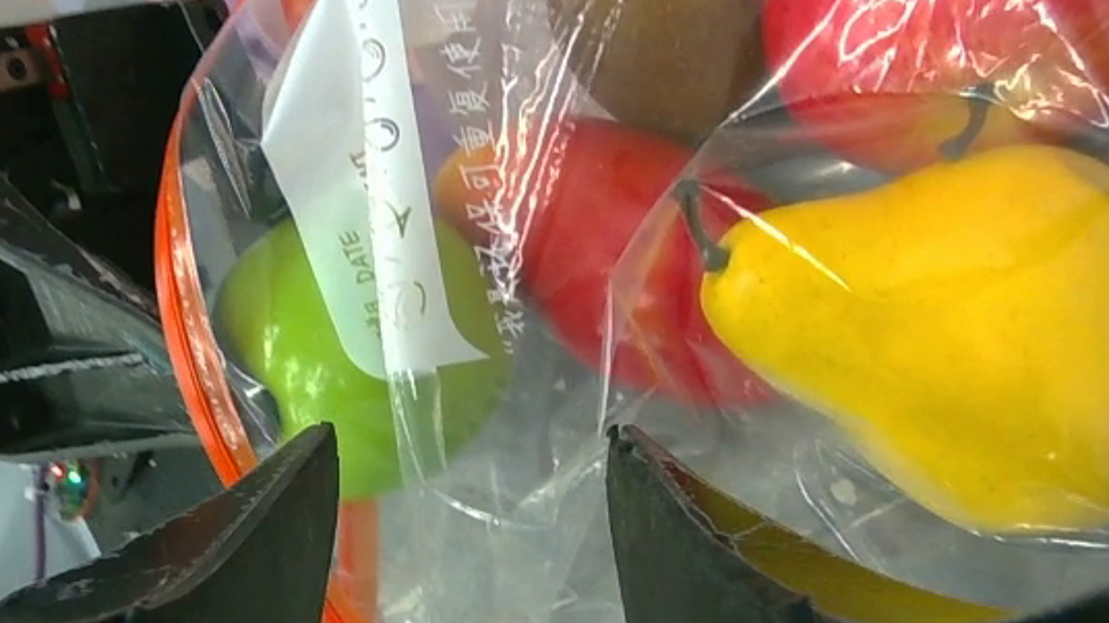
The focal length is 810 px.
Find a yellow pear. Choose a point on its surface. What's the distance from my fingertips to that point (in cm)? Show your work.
Where the fingertips would meet: pixel (470, 435), depth ≈ 14.9 cm
Yellow pear: pixel (950, 309), depth ≈ 13.3 cm
Forward = object depth − fingertip depth = 13.3 − 14.9 = -1.6 cm
Right of the fingertips ≈ 8.0 cm
Down from the fingertips ≈ -2.3 cm
Distance = √(forward² + right² + down²) = √((-1.6)² + 8.0² + (-2.3)²) = 8.5 cm
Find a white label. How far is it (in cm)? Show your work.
Location: (340, 114)
Opposite edges: (318, 1), (403, 372)
Apparent span = √((403 − 318)² + (372 − 1)²) = 381 px
Actual span ≈ 8.2 cm
Distance = focal length × actual span ÷ apparent span = 810 × 8.2 ÷ 381 = 17.4 cm
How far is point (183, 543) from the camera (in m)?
0.090
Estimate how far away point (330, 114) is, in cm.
17.7
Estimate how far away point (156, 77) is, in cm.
24.4
